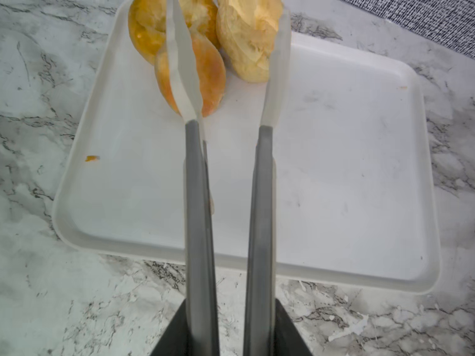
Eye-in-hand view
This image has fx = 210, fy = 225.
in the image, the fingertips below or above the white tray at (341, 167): below
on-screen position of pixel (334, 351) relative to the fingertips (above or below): below
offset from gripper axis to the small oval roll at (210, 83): 0.015 m to the left, 0.084 m up
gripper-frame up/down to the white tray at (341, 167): 0.003 m up
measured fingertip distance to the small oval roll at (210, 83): 0.167 m
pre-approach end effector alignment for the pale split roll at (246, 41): 0.017 m to the right, 0.117 m up
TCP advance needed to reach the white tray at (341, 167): 0.158 m
